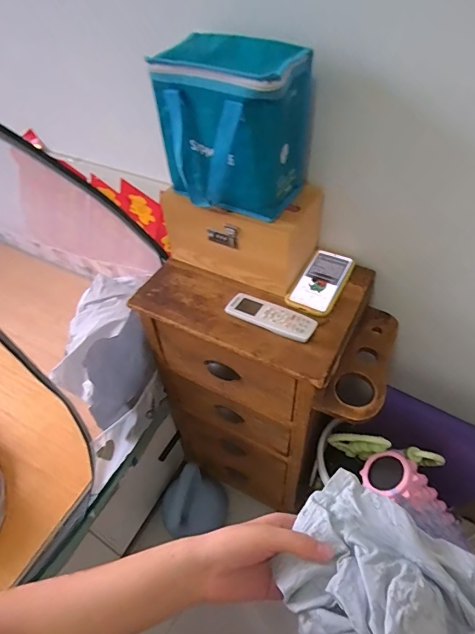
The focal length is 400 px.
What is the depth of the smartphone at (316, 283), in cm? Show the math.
Edge pixels: (336, 253), (305, 311)
Physical size across the line of sight ≈ 12.5 cm
Apparent size = sqrt((336 - 305)^2 + (311 - 253)^2) = 66 px
Depth = focal length * physical size / apparent size = 400 * 12.5 / 66 = 75.8 cm
